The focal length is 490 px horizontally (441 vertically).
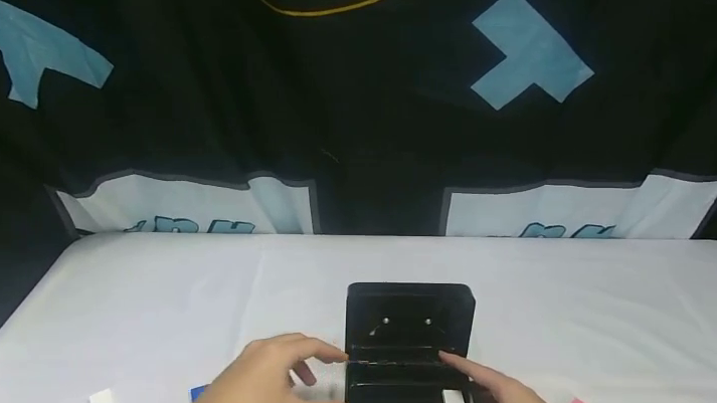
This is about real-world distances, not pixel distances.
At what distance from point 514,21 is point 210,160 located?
1.350 feet

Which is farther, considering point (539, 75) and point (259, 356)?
point (539, 75)

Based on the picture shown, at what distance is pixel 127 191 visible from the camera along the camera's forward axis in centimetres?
67.5

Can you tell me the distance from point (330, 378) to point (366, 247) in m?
0.245

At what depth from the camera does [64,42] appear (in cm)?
51.2

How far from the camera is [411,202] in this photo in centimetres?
68.8

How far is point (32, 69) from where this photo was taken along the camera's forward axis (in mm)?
511

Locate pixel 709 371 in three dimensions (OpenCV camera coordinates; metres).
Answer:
(0.383, 0.207, 0.537)

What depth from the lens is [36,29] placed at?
19.50 inches

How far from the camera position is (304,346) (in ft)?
1.380

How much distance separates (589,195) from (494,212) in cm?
13.1

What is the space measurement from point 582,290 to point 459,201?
0.670 ft

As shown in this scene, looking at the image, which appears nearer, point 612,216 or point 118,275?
point 118,275

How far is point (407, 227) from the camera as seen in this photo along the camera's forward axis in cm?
72.1

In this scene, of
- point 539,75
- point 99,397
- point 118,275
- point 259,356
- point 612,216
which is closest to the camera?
point 259,356

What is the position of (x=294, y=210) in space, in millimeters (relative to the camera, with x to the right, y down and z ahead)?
(-92, 14, 712)

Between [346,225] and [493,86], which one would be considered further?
[346,225]

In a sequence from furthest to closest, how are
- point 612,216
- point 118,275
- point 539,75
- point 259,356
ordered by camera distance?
point 612,216 → point 118,275 → point 539,75 → point 259,356

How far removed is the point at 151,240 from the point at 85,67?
0.293 m

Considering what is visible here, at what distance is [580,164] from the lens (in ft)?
2.096

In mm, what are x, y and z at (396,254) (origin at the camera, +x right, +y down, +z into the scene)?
(55, 85, 706)

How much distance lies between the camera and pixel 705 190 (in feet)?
2.224

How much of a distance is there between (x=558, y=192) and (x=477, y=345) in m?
0.266
